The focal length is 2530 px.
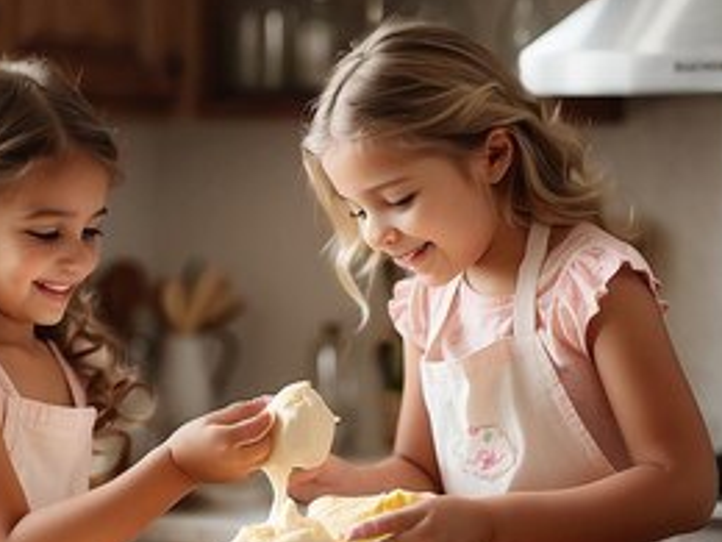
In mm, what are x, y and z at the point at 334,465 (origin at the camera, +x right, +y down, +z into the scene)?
(-28, 208, 2715)

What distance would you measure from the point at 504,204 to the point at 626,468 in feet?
1.05

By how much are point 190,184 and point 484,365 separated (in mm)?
2347

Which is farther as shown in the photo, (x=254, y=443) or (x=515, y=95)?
(x=515, y=95)

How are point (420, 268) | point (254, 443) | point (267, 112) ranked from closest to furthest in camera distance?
point (254, 443), point (420, 268), point (267, 112)

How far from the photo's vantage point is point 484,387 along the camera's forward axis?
9.27ft

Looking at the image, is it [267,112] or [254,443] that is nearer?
[254,443]

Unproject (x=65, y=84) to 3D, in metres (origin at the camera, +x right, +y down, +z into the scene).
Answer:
(-0.32, -0.20, 2.75)

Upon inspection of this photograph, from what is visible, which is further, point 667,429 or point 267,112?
point 267,112

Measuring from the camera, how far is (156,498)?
7.77ft

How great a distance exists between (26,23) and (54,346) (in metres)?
1.72

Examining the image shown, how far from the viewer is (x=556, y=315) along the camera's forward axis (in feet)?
9.00

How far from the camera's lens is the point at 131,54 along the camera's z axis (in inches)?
184

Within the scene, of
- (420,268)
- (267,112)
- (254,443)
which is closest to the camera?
(254,443)

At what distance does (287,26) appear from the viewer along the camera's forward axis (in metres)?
4.78

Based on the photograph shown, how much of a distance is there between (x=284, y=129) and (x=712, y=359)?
3.20 feet

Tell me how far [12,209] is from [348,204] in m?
0.39

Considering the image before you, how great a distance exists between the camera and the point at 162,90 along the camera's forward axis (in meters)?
4.72

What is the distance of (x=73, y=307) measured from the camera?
2.85 m

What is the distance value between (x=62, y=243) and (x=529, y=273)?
523mm

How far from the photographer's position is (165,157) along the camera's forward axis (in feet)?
16.8

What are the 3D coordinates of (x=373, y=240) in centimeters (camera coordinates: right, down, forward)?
(1, -3, 272)

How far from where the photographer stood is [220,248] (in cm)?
508
